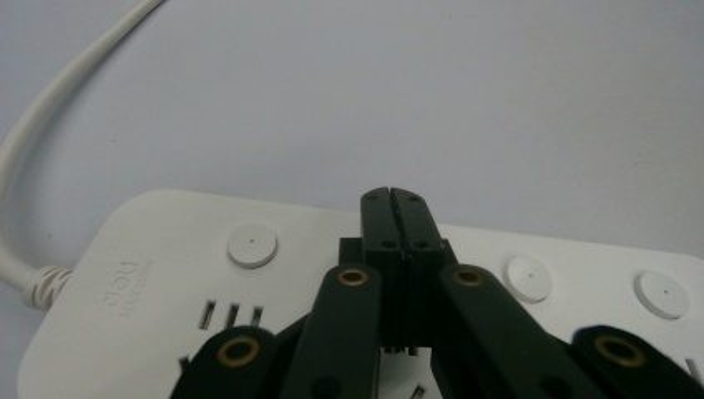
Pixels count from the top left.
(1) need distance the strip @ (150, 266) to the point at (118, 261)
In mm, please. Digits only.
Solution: 9
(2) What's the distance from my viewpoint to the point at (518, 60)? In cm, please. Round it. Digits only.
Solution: 24
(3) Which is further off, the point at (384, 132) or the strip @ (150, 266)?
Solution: point at (384, 132)
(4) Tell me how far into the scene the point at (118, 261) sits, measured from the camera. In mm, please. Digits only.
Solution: 101
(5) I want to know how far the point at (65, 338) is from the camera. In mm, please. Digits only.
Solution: 88
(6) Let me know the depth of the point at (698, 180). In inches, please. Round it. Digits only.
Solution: 7
